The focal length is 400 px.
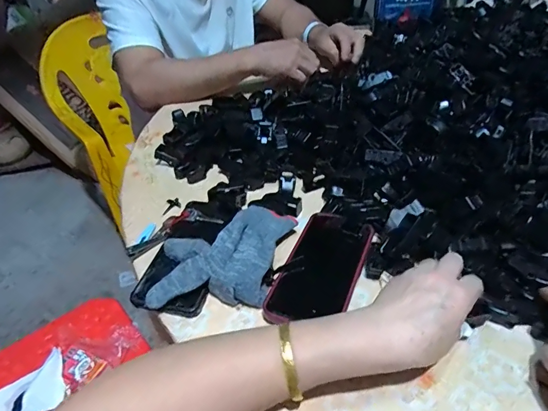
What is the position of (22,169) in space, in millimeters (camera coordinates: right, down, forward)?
(-1424, -206, 2239)

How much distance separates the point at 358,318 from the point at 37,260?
5.642 ft

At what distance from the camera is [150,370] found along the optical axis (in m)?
0.290

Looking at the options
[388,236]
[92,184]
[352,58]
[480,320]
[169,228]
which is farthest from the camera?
[92,184]

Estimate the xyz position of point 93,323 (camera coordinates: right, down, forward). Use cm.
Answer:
(-36.0, 23.5, 79.1)

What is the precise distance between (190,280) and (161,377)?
127 mm

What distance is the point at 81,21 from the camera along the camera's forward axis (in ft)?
4.690

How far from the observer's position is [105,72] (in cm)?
150.2

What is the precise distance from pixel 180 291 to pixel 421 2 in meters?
0.953

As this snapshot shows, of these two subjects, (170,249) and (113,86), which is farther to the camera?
(113,86)

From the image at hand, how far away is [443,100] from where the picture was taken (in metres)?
0.519

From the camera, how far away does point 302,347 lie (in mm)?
293

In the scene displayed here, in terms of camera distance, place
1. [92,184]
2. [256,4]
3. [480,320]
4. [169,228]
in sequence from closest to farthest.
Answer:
[480,320]
[169,228]
[256,4]
[92,184]

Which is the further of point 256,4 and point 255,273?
point 256,4

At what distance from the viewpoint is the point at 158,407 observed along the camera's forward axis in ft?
0.896

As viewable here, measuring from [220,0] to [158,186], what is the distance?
26.73 inches

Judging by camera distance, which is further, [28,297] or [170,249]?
[28,297]

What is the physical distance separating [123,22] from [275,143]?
0.511m

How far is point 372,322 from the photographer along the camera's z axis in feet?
0.984

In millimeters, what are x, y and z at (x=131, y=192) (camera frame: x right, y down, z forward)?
(-208, -19, 576)

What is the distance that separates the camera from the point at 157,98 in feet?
2.643

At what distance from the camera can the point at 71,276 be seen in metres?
1.590

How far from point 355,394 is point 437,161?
0.944ft
